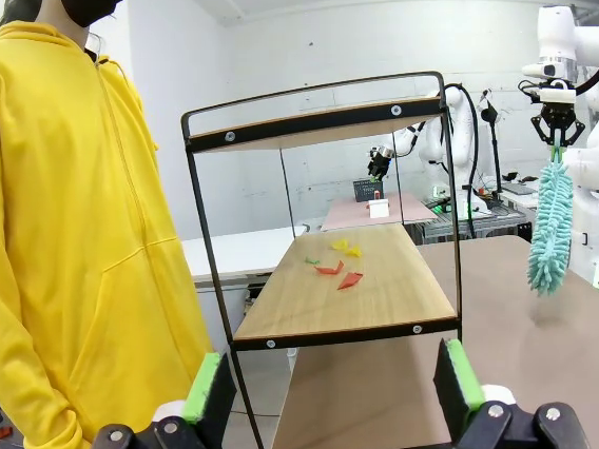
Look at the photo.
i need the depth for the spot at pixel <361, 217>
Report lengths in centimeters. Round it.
about 210 centimeters
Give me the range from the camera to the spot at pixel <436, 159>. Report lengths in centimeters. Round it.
about 261 centimeters
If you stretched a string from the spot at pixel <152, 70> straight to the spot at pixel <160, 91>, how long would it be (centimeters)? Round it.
about 15 centimeters
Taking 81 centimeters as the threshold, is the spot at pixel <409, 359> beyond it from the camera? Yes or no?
no
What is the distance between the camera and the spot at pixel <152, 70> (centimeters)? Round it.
about 201 centimeters
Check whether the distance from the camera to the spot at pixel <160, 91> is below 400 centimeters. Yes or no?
yes
